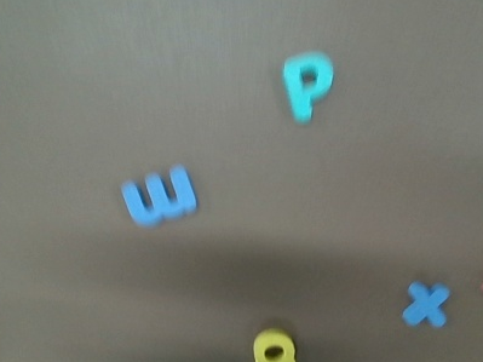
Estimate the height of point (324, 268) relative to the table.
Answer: 0.0 centimetres
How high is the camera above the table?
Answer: 26.2 centimetres
